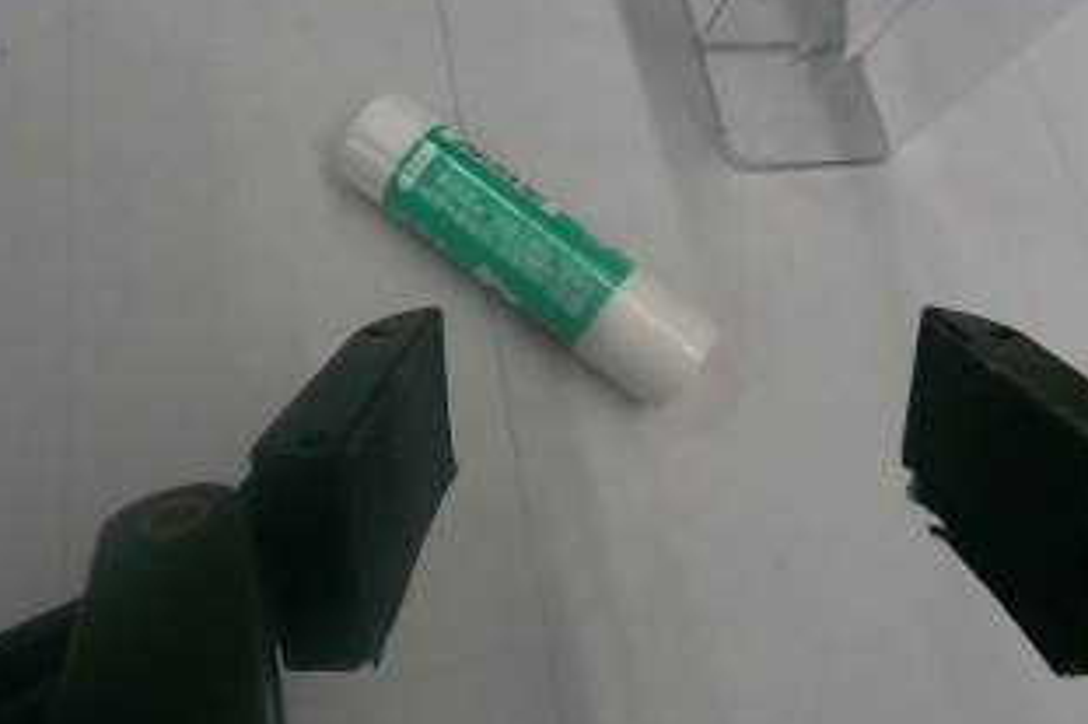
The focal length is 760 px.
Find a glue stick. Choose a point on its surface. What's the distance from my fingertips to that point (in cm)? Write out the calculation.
Where the fingertips would meet: pixel (671, 361), depth ≈ 11.2 cm
Glue stick: pixel (425, 173), depth ≈ 17.2 cm
Ahead = object depth − fingertip depth = 17.2 − 11.2 = 6.0 cm
Right of the fingertips ≈ -5.1 cm
Down from the fingertips ≈ -3.9 cm
Distance = √(ahead² + right² + down²) = √(6.0² + (-5.1)² + (-3.9)²) = 8.8 cm
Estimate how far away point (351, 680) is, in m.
0.156
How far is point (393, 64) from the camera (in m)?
0.205
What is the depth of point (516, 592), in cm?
17.0
